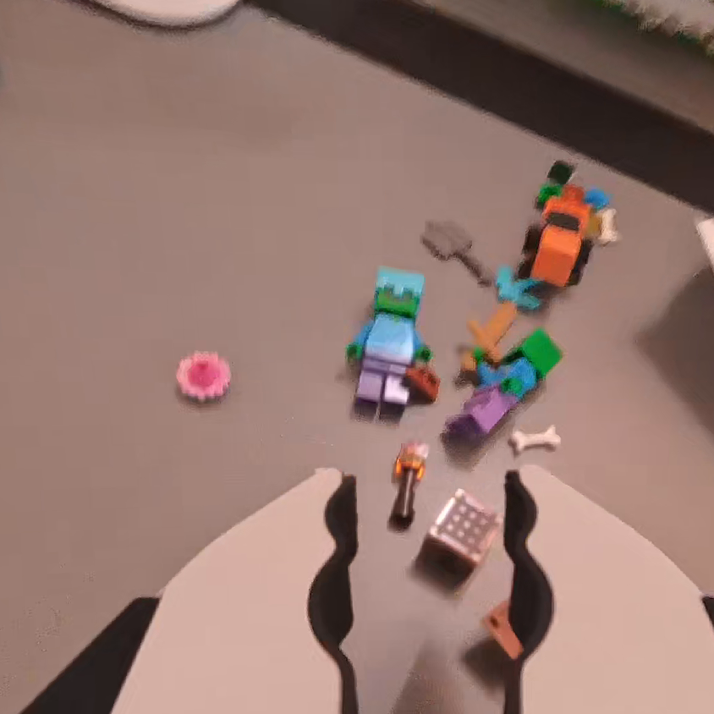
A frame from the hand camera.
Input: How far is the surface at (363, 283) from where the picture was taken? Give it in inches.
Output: 9.5
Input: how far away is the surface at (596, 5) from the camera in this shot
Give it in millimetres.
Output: 349
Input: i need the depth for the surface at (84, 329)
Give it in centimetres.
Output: 22.4
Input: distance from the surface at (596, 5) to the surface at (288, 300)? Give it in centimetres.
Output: 22.4
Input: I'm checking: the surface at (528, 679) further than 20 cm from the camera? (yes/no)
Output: no
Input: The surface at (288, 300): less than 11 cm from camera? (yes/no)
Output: no
